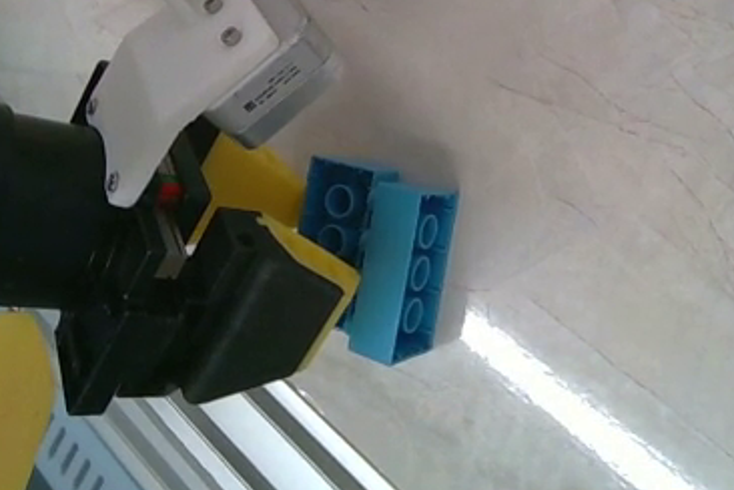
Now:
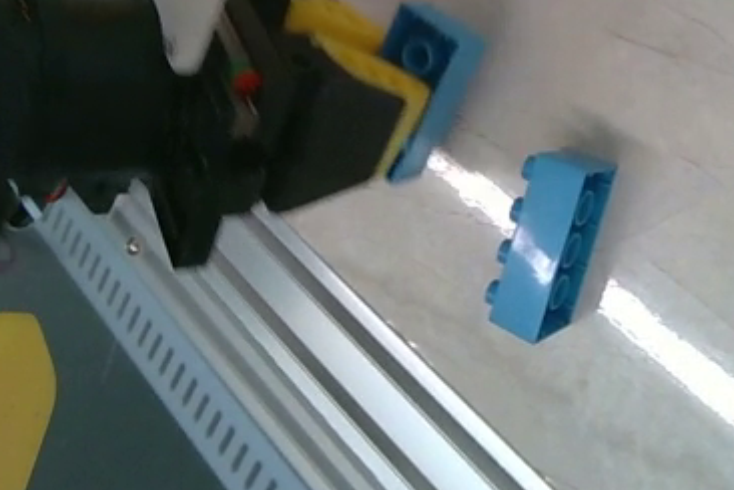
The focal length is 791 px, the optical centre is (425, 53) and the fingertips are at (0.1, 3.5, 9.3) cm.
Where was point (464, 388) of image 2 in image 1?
[353, 435]
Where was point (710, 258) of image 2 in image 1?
[585, 292]
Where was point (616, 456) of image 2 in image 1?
out of view
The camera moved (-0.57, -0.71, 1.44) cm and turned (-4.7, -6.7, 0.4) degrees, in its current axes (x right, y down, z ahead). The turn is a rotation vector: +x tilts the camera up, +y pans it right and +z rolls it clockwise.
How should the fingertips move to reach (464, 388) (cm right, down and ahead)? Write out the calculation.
Match in image 1: (353, 435)
Lens distortion: small
With the camera's turn undone = (353, 435) rotated by (4.7, 6.7, -0.4) degrees = (449, 357)
Disparity in y = 357 - 388 = -31 px
Pixels from centre = 357 - 53 = 304 px
Depth = (focal length · move down - pixels from centre · move ahead) / disparity = (791 · (-0.71) - 304 · 1.44) / (-31) = (-561.61 - 437.76) / (-31) = -999.37 / (-31) = 32.2 cm
Right of the camera = (x - centre x) · depth / focal length = (464 - 425) · 32.2 / 791 = 1.6 cm
Down from the camera = (y - centre y) · depth / focal length = (388 - 53) · 32.2 / 791 = 13.6 cm
From the fingertips = (right, down, depth) - fingertips = (1.6, 13.6, 32.2) - (0.1, 3.5, 9.3) = (1.5, 10.1, 22.9) cm
Would the fingertips close on that exact spot? no
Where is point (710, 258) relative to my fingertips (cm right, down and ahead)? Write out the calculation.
Match in image 1: (585, 292)
Lens distortion: small
With the camera's turn undone = (585, 292) rotated by (4.7, 6.7, -0.4) degrees = (681, 227)
Disparity in y = 227 - 258 = -31 px
Pixels from centre = 227 - 53 = 174 px
Depth = (focal length · move down - pixels from centre · move ahead) / disparity = (791 · (-0.71) - 174 · 1.44) / (-31) = (-561.61 - 250.56) / (-31) = -812.17 / (-31) = 26.2 cm
Right of the camera = (x - centre x) · depth / focal length = (710 - 425) · 26.2 / 791 = 9.4 cm
Down from the camera = (y - centre y) · depth / focal length = (258 - 53) · 26.2 / 791 = 6.8 cm
From the fingertips = (right, down, depth) - fingertips = (9.4, 6.8, 26.2) - (0.1, 3.5, 9.3) = (9.3, 3.3, 16.9) cm
Would the fingertips close on that exact spot? no
